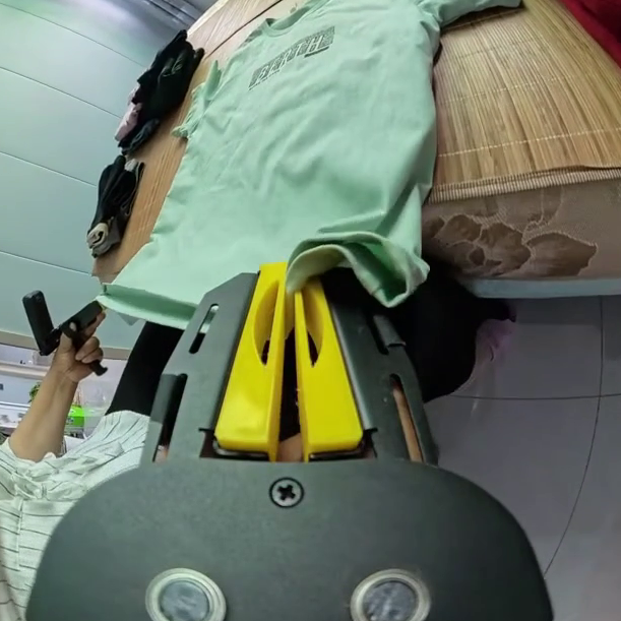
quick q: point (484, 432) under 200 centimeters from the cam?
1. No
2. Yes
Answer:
2
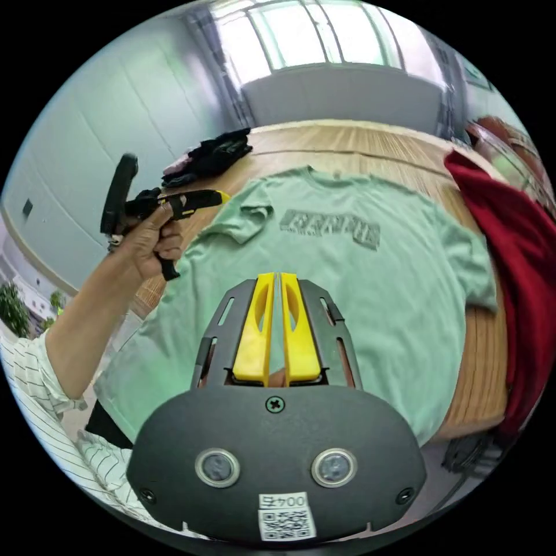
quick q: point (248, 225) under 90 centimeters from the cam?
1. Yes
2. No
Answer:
1
